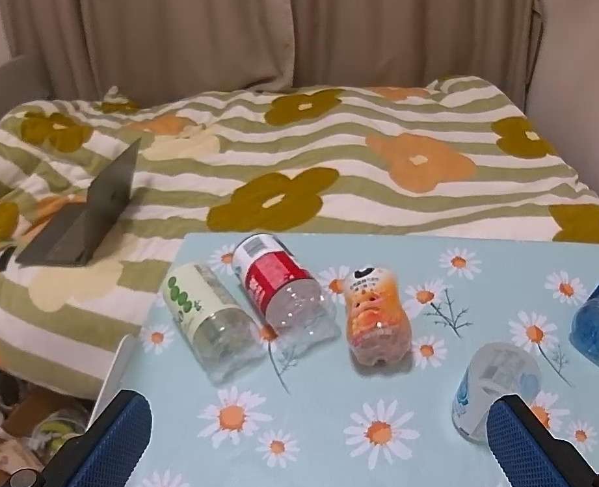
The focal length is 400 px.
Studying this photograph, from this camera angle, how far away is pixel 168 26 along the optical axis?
136.8 centimetres

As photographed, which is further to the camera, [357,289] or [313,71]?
[313,71]

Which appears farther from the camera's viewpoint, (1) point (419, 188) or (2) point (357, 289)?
(1) point (419, 188)

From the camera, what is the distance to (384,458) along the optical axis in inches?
11.60

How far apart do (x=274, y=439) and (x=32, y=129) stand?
121.1 cm

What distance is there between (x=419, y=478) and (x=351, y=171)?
2.397 feet

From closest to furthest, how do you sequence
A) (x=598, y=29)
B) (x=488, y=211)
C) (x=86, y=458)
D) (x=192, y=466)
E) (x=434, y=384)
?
1. (x=86, y=458)
2. (x=192, y=466)
3. (x=434, y=384)
4. (x=488, y=211)
5. (x=598, y=29)

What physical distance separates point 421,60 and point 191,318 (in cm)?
153.7

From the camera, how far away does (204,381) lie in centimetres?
36.8

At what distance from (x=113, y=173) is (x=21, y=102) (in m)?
0.99

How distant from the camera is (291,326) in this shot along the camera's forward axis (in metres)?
0.39

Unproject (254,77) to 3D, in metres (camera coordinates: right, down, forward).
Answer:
(-0.178, -0.650, 1.465)

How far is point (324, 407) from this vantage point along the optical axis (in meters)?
0.34

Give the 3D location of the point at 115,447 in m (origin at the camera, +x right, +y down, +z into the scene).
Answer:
(-0.047, 0.050, 0.083)

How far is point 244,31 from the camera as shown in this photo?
1.36 metres

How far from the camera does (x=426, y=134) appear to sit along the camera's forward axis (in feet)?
3.65

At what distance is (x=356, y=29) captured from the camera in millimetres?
1397

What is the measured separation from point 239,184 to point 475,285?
68.7 cm

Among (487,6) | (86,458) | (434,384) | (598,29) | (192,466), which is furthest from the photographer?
(487,6)

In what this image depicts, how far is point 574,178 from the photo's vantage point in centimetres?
85.6

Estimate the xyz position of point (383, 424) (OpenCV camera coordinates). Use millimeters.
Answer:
(72, 157, 319)

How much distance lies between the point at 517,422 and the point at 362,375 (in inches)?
11.27
